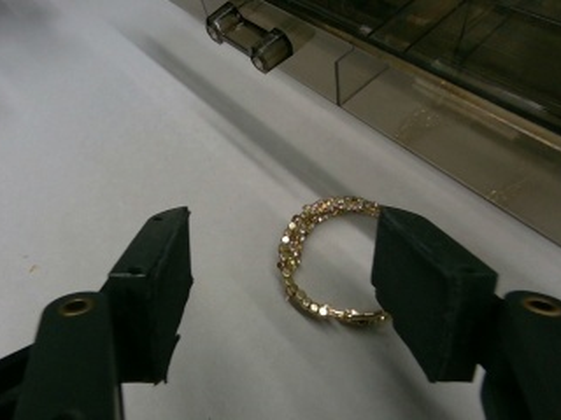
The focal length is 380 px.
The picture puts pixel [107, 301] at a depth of 6.4cm.
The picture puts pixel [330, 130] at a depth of 16.3cm.
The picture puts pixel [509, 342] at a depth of 6.3cm.
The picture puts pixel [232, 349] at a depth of 12.0cm.
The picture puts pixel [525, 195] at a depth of 8.9cm.
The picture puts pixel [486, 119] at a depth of 8.1cm.
